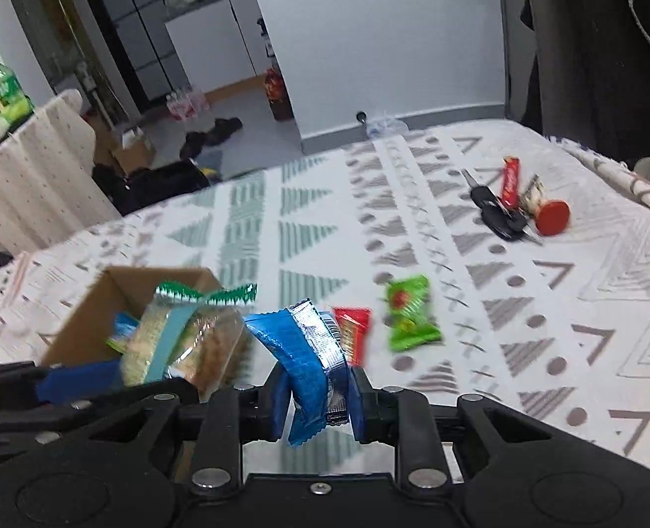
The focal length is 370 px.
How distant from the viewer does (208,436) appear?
6.7 centimetres

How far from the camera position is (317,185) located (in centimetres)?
51.5

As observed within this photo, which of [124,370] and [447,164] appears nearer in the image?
[124,370]

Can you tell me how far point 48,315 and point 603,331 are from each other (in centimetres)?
74.6

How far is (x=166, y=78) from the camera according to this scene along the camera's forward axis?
9.172 feet

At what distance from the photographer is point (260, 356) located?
13.36 inches

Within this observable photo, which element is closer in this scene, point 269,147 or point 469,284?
point 469,284

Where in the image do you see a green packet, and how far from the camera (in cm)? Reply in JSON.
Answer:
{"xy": [411, 320], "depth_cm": 30.1}

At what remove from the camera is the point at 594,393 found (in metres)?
0.221

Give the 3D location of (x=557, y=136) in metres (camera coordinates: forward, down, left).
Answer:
(0.499, -0.218, -0.387)

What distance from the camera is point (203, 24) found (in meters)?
2.080

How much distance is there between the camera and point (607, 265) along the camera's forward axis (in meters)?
0.288

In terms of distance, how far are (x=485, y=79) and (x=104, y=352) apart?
1632 millimetres

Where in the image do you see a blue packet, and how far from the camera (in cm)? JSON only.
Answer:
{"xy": [304, 367], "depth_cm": 13.0}

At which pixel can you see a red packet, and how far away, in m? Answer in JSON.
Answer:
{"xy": [351, 333], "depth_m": 0.316}

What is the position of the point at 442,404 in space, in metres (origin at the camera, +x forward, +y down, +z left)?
(0.263, 0.108, -0.092)

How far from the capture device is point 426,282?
0.327 metres

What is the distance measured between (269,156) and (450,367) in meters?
1.510

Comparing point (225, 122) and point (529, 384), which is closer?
point (529, 384)

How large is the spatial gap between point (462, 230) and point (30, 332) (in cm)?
66.0
